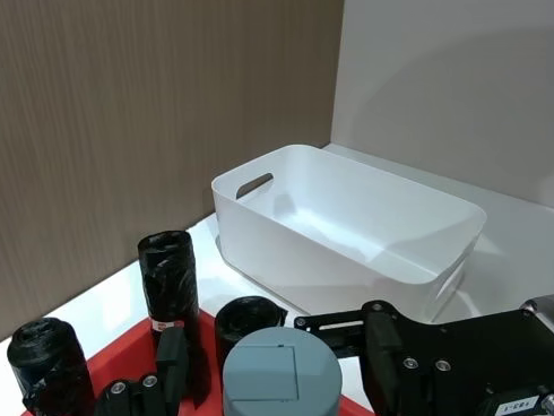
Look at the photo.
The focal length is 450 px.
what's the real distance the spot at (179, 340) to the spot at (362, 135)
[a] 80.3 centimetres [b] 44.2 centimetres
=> a
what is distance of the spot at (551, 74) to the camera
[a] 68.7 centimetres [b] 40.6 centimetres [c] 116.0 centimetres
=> a
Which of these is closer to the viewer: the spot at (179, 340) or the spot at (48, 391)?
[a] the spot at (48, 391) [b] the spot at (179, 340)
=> b
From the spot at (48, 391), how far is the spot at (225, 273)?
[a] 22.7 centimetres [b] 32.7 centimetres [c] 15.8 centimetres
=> b
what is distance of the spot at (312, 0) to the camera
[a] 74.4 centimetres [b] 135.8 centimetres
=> a
